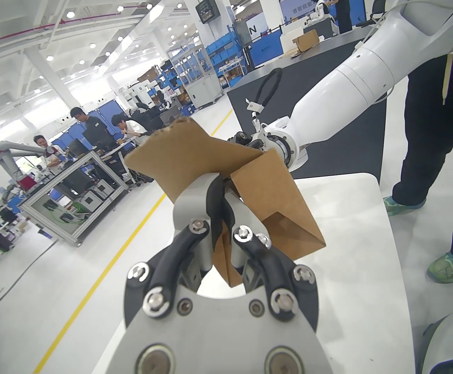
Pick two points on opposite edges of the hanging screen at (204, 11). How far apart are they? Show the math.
Actual size ≈ 60.3 cm
Endpoints: (198, 14), (217, 6)
Size in the image = √((217 − 198)² + (14 − 6)²) = 21 px
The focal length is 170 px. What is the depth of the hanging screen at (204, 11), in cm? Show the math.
Distance = focal length × actual size ÷ size in the image = 170 × 60.3 ÷ 21 = 488.1 cm
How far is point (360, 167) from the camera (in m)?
0.98
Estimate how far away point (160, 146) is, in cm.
9.8
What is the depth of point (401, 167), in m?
1.13
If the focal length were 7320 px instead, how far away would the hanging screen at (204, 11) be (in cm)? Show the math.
Distance = focal length × actual size ÷ size in the image = 7320 × 60.3 ÷ 21 = 21018.9 cm
